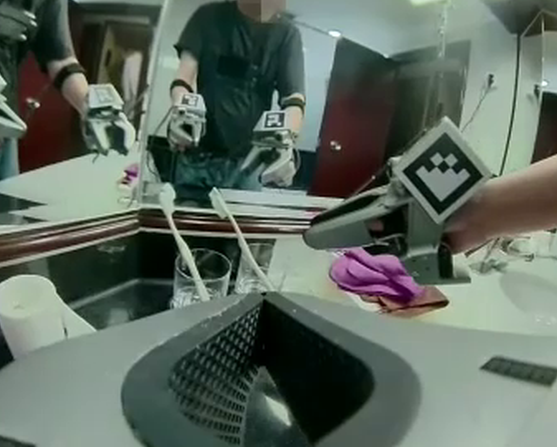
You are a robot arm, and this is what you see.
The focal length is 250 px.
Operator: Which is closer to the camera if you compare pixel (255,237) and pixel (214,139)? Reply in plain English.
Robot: Pixel (255,237) is the nearer one.
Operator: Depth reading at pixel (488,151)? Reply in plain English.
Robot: Somewhere near 125.7 cm.
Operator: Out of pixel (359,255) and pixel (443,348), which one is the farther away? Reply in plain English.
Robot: Pixel (359,255) is farther.
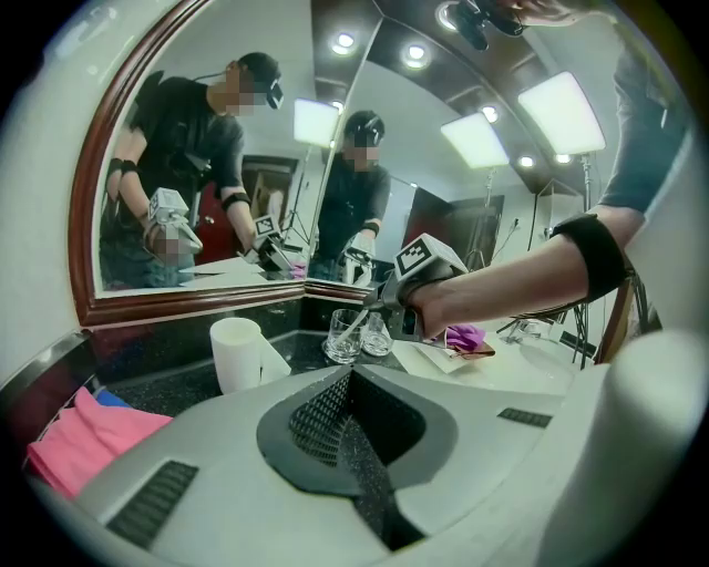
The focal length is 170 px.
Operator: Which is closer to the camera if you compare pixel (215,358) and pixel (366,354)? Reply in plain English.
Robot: Pixel (215,358) is the nearer one.
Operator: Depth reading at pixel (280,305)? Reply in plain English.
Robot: Somewhere near 33.2 cm.
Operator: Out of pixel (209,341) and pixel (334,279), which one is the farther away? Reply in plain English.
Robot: Pixel (334,279) is farther.
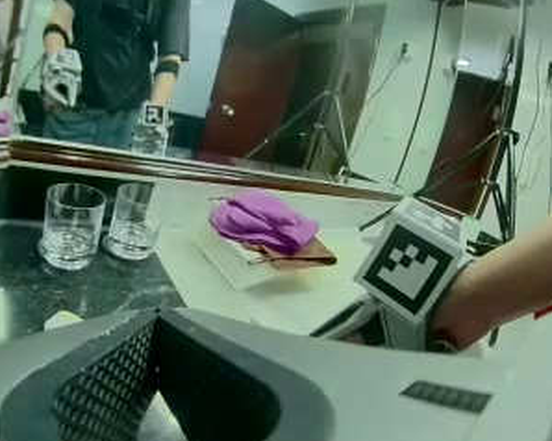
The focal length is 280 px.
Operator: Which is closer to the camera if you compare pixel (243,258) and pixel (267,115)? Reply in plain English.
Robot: Pixel (243,258) is the nearer one.
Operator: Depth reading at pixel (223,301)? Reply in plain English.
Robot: Somewhere near 38.5 cm.
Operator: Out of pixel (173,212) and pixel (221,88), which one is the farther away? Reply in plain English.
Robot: Pixel (221,88) is farther.
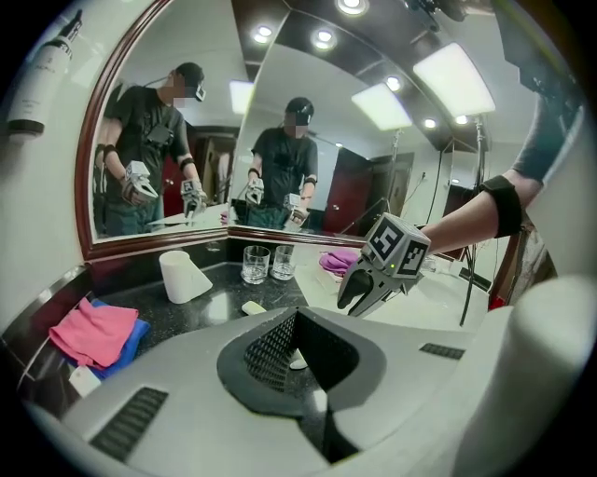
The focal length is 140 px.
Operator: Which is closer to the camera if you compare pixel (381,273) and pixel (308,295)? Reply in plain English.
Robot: Pixel (381,273) is the nearer one.
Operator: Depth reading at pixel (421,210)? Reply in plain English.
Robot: Somewhere near 122.7 cm.
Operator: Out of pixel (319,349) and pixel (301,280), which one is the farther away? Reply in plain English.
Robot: Pixel (301,280) is farther.
